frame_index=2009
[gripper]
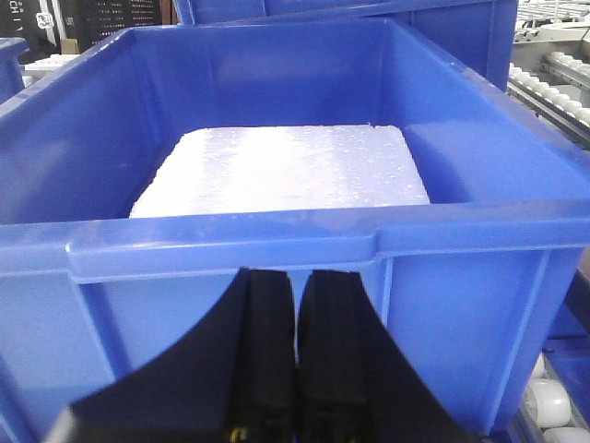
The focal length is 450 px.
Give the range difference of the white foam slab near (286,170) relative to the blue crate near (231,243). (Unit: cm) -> ~25.3cm
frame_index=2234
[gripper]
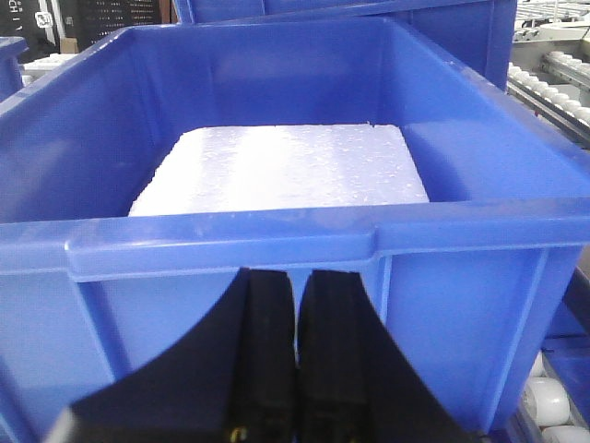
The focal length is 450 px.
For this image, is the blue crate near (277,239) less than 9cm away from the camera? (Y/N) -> N
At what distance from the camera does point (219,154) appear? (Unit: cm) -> ~46.0cm
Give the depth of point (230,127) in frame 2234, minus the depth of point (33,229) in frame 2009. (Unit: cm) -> 32.6cm
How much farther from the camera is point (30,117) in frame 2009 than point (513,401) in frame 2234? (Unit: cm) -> 6.8cm
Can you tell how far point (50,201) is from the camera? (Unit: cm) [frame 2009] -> ~34.3cm
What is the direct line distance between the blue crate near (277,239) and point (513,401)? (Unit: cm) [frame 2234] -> ~18.9cm
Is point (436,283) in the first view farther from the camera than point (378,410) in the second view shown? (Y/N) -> Y
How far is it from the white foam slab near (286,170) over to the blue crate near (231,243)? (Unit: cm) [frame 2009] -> ~25.7cm
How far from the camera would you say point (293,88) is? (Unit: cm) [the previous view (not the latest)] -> ~62.1cm
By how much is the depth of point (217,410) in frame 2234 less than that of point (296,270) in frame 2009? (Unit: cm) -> 13.2cm
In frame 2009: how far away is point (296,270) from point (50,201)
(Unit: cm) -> ~23.6cm
